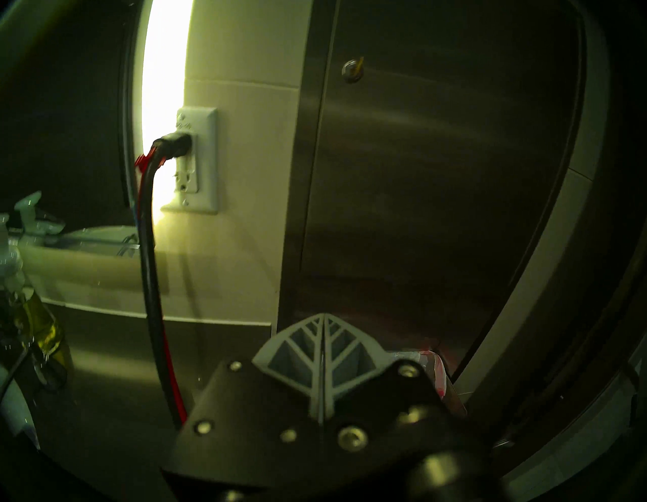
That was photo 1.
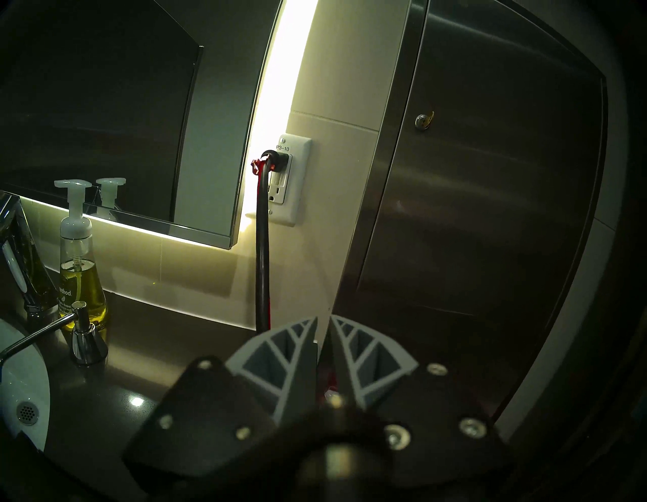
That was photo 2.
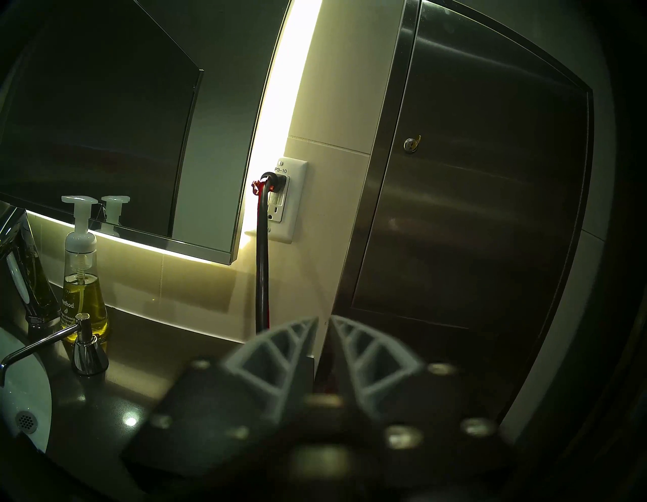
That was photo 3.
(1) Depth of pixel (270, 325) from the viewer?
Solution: approx. 395 millimetres
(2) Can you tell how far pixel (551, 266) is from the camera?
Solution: approx. 385 millimetres
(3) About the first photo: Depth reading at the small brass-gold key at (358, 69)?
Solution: approx. 239 millimetres
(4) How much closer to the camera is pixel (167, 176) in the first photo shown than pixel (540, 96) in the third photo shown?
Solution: 63 millimetres
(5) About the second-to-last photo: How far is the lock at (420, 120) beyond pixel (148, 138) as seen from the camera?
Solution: approx. 41 millimetres
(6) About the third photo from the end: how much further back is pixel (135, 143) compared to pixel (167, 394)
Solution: approx. 58 millimetres
